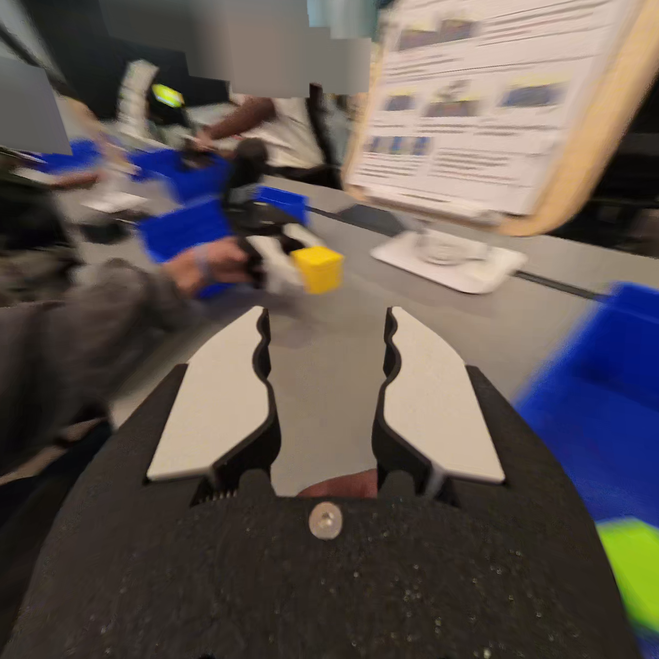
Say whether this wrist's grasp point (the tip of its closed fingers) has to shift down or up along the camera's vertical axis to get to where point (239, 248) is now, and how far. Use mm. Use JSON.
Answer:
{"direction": "up", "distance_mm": 91}

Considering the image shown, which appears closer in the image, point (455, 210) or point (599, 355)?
point (599, 355)

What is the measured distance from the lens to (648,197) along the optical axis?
1.269 m

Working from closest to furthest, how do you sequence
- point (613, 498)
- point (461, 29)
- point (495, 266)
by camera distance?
point (613, 498) < point (461, 29) < point (495, 266)

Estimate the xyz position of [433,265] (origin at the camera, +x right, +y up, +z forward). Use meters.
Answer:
(0.189, 0.115, 0.500)

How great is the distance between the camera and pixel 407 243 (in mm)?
575

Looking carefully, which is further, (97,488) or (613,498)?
(613,498)

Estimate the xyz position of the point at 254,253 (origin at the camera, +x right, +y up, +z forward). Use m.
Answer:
(-0.090, 0.091, 0.332)

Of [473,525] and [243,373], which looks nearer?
[473,525]

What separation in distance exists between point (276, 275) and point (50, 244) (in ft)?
7.654

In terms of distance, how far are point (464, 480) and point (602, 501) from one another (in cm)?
26.1

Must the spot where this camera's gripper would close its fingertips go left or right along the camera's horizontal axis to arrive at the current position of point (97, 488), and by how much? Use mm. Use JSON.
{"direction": "left", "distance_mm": 47}

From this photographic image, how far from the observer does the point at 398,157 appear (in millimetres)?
417

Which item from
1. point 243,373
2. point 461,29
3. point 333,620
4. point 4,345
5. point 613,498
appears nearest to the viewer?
point 333,620

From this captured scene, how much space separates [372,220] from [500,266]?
1.092ft

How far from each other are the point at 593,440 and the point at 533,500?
28.5 centimetres

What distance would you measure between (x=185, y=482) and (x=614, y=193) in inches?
80.23

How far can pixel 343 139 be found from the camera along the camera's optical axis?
1356 millimetres

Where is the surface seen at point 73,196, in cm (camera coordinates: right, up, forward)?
(-125.9, 65.4, 135.9)

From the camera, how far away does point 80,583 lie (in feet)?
0.147

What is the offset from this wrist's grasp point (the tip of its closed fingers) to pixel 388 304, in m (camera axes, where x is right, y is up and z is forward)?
(0.094, 0.029, 0.291)

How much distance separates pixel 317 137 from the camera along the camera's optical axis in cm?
142.3

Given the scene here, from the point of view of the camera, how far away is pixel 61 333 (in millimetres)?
345

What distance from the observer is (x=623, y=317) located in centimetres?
26.4

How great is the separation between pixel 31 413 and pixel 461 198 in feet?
1.967

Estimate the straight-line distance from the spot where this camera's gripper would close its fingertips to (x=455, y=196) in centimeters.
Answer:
32.4

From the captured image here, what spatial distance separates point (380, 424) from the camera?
0.071 m
